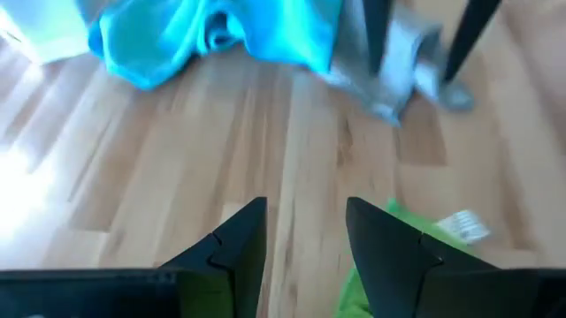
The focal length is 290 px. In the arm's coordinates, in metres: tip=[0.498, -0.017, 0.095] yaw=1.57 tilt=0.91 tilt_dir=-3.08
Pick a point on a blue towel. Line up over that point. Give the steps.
Blue towel: at (148, 34)
Going straight down, the gripper lands at: (313, 269)
Gap right in the picture ≈ -0.167 m
Gap up in the picture ≈ 0.242 m
Picture right, in the arm's axes = (cos(yaw), sin(yaw)) = (cos(1.57), sin(1.57)) = (0.001, 1.000)
Picture up, in the arm's axes = (-sin(yaw), cos(yaw)) = (-1.000, 0.001)
Move = gap right * picture right + gap up * picture up = -0.167 * (0.001, 1.000) + 0.242 * (-1.000, 0.001) = (-0.242, -0.167) m
Goal = tip + move = (0.498, -0.017) + (-0.242, -0.167) = (0.256, -0.184) m
Distance to move = sqrt((-0.242)^2 + (-0.167)^2) = 0.294 m
Lined up already (within 0.02 m)? 0.294 >= 0.02, so no
